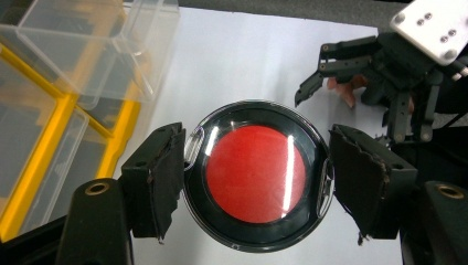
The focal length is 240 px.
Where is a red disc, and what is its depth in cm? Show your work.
Location: (255, 168)
Edges: (206, 174), (305, 174)
Apparent size = 305 - 206 = 99 px
Physical size ≈ 3.5 cm
Depth = focal length × physical size / apparent size = 240 × 3.5 / 99 = 8.5 cm
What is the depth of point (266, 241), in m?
0.078
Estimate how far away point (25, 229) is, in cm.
18.6
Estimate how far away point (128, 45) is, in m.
0.149
